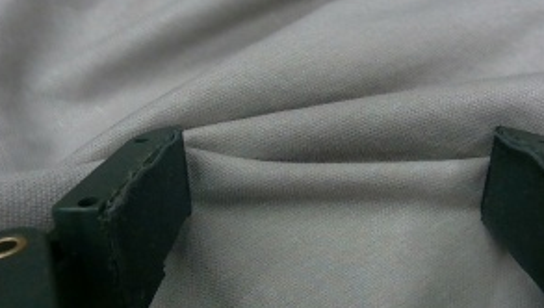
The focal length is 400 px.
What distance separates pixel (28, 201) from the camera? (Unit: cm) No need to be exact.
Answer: around 10cm
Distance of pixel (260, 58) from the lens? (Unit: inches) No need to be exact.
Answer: around 5in
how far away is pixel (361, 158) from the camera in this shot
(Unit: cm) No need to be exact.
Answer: around 12cm
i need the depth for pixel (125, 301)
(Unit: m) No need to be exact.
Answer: around 0.08m
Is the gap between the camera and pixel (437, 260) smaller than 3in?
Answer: no
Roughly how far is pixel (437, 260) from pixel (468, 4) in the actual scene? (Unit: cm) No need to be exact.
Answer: around 10cm
